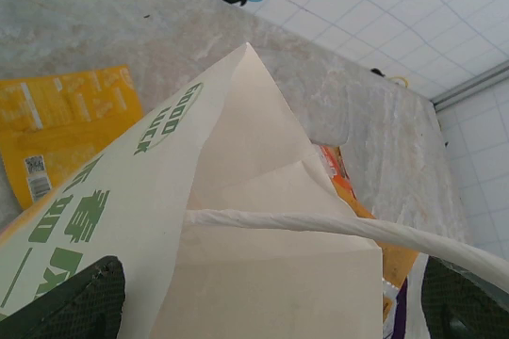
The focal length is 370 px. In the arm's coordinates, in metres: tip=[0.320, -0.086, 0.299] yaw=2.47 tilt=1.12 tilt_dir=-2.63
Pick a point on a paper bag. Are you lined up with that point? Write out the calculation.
Paper bag: at (140, 189)
Spot straight below the gripper: (53, 324)
Gap right in the image ≈ -0.027 m (measured parallel to the ground, though from here the point appears right of the landing spot)
Gap up in the image ≈ 0.028 m
Image right, in the arm's axes = (cos(yaw), sin(yaw)) = (cos(2.47), sin(2.47)) = (-0.783, 0.622)
Image up, in the arm's axes = (-sin(yaw), cos(yaw)) = (-0.622, -0.783)
Move = gap right * image right + gap up * image up = -0.027 * (-0.783, 0.622) + 0.028 * (-0.622, -0.783) = (0.004, -0.039) m
Goal = tip + move = (0.320, -0.086) + (0.004, -0.039) = (0.324, -0.125) m
Length of the move = sqrt(0.004^2 + (-0.039)^2) = 0.039 m
Lined up (within 0.02 m)? 0.039 >= 0.02, so no
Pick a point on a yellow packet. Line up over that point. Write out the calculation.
Yellow packet: at (57, 121)
Spot straight below the gripper: (53, 324)
Gap right in the image ≈ -0.044 m
Gap up in the image ≈ 0.167 m
Image right, in the arm's axes = (cos(yaw), sin(yaw)) = (cos(2.47), sin(2.47)) = (-0.783, 0.622)
Image up, in the arm's axes = (-sin(yaw), cos(yaw)) = (-0.622, -0.783)
Move = gap right * image right + gap up * image up = -0.044 * (-0.783, 0.622) + 0.167 * (-0.622, -0.783) = (-0.069, -0.158) m
Goal = tip + move = (0.320, -0.086) + (-0.069, -0.158) = (0.251, -0.244) m
Length of the move = sqrt((-0.069)^2 + (-0.158)^2) = 0.172 m
Lined up before the move (within 0.02 m)? 0.172 >= 0.02, so no
